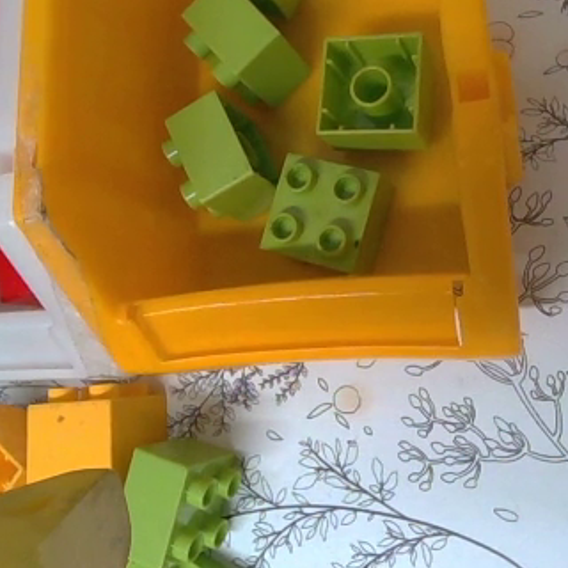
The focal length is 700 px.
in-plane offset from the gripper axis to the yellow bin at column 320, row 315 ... 1.1 centimetres to the left, then 2.7 centimetres down
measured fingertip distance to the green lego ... 13.5 centimetres
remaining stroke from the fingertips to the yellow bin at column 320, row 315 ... 9.0 centimetres
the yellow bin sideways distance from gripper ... 1.1 centimetres to the left
